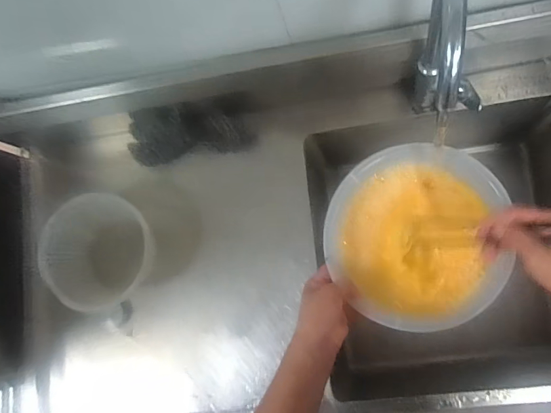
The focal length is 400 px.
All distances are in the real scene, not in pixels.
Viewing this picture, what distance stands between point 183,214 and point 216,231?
0.076 meters

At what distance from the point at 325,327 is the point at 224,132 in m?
0.471

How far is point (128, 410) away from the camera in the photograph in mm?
818

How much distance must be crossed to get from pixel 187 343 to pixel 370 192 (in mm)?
481

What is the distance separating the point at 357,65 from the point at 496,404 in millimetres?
670

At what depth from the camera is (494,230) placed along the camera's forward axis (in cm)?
46.4

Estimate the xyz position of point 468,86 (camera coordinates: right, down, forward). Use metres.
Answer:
(0.331, -0.206, 0.657)

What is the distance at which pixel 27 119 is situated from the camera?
955 mm

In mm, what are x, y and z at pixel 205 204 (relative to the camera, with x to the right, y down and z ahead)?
(-138, -1, 840)

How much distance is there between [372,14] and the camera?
650 millimetres

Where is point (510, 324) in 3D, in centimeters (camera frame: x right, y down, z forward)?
(56.1, 28.2, 87.3)

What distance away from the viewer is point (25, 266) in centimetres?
94.7

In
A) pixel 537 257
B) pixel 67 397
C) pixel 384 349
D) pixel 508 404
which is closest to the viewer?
pixel 537 257

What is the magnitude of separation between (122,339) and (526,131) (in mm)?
1011

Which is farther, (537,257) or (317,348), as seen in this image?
(317,348)

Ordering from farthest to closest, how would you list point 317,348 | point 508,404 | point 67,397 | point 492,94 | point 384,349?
point 384,349
point 67,397
point 492,94
point 508,404
point 317,348

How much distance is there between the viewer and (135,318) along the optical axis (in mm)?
833

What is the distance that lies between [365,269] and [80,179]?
2.504ft

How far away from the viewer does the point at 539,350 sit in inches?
32.72

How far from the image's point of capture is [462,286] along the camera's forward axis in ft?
1.802

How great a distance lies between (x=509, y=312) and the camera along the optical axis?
878mm

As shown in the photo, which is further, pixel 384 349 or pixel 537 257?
pixel 384 349

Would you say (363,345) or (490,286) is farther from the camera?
(363,345)
